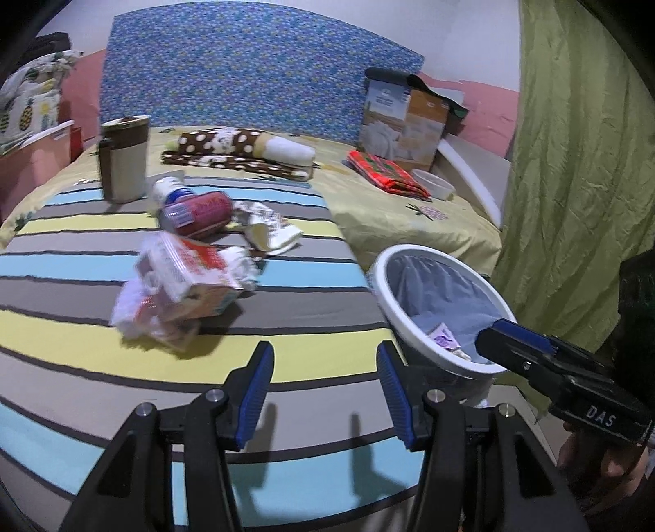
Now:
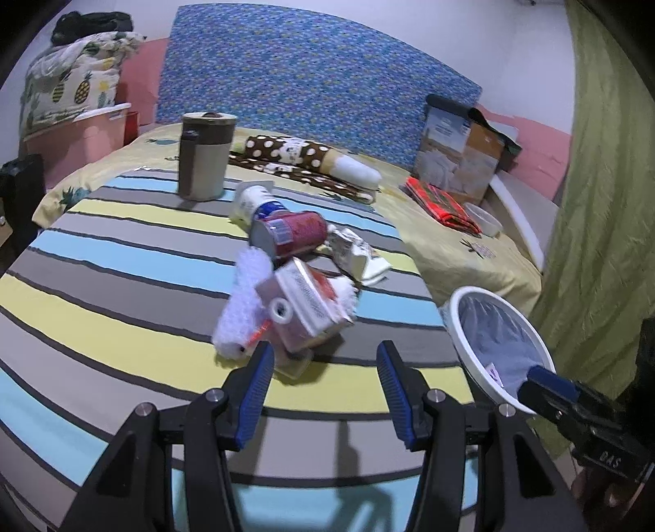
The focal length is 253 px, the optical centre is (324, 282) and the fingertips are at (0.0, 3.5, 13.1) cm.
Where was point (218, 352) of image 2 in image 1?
[123, 334]
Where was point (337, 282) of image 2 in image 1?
[228, 253]
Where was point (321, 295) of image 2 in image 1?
[190, 263]
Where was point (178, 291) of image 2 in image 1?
[97, 286]
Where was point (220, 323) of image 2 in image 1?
[115, 306]
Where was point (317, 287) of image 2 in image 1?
[187, 256]
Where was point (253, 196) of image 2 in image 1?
[162, 187]
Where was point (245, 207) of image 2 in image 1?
[157, 199]
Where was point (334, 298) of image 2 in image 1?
[222, 268]
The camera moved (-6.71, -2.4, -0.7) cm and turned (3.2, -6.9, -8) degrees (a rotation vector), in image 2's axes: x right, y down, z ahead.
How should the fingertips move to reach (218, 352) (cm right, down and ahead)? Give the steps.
Same point in image 1: (123, 334)
Lens distortion: too large to triangulate
Estimated depth ≈ 16.8 cm
Right of the camera ≈ -7.8 cm
Down from the camera ≈ 5.1 cm
From the fingertips = (right, down, depth) − fingertips = (-7.8, 5.1, 16.8) − (0.0, 3.5, 13.1) = (-7.8, 1.6, 3.7) cm
Between the fingers? no
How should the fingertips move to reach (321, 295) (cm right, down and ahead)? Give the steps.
Same point in image 1: (190, 263)
Lens distortion: too large to triangulate
Estimated depth ≈ 15.7 cm
Right of the camera = (x − centre x) × depth / focal length = (321 − 324) × 15.7 / 253 = -0.2 cm
Down from the camera = (y − centre y) × depth / focal length = (295 − 282) × 15.7 / 253 = 0.8 cm
From the fingertips = (right, down, depth) − fingertips = (-0.2, 0.8, 15.7) − (0.0, 3.5, 13.1) = (-0.2, -2.7, 2.6) cm
Between the fingers? no
